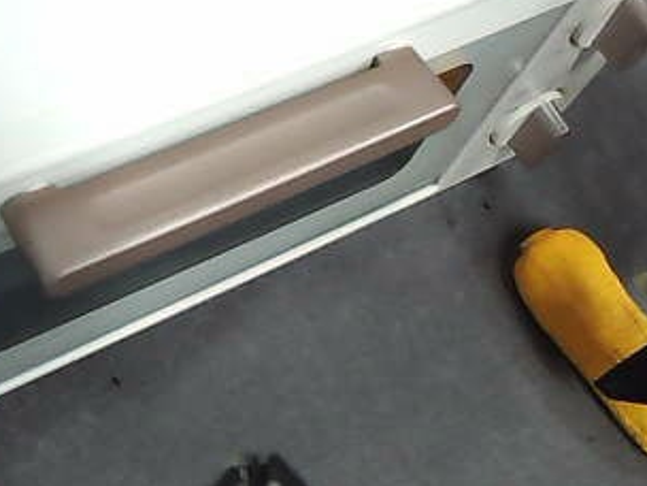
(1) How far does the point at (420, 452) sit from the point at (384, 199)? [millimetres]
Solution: About 119 mm
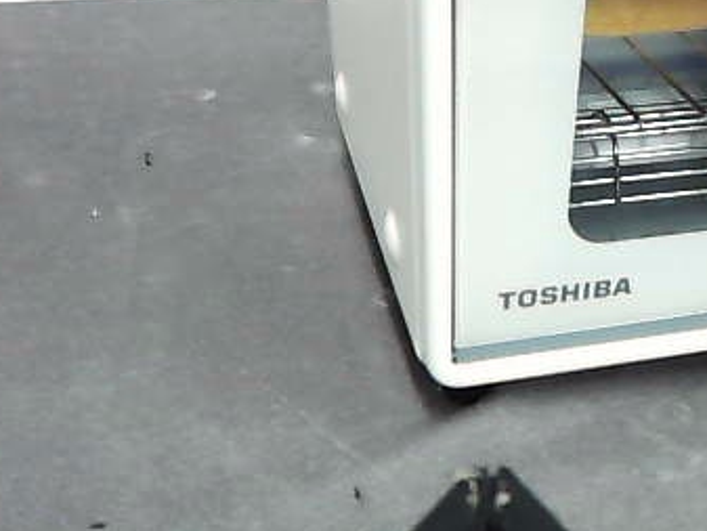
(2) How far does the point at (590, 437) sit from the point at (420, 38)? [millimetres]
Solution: About 142 mm
